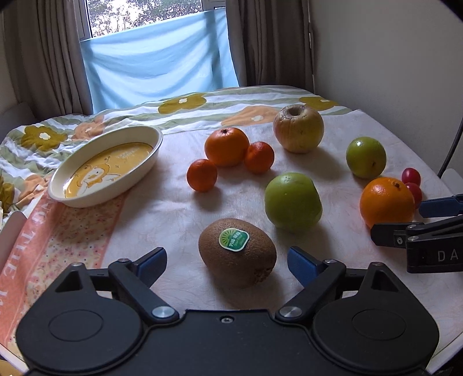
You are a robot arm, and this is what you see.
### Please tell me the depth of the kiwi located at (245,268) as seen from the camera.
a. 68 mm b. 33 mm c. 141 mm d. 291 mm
c. 141 mm

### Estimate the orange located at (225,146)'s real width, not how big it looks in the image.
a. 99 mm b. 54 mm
b. 54 mm

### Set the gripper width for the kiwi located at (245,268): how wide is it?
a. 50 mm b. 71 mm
a. 50 mm

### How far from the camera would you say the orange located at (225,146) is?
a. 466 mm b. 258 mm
b. 258 mm

